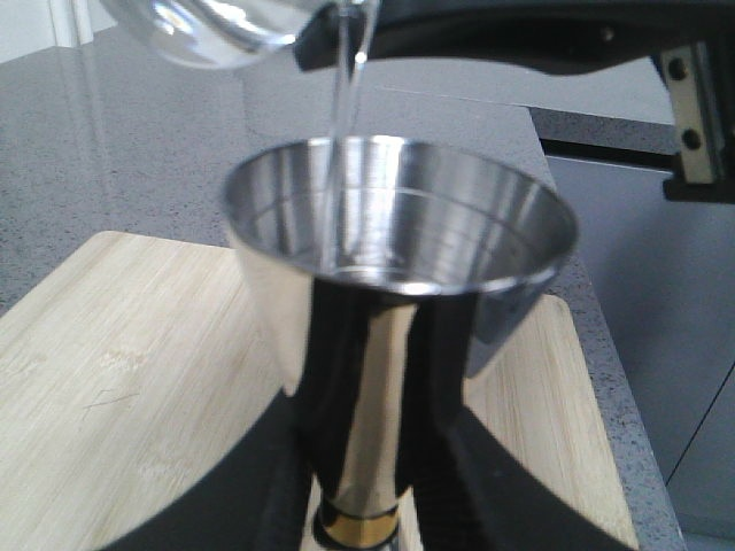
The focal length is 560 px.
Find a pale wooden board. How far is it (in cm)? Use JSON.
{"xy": [139, 372], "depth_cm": 24.8}
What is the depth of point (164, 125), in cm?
54.7
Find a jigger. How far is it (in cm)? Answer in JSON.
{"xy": [388, 327], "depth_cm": 6.4}
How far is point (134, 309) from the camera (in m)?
0.283
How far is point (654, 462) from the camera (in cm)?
25.6
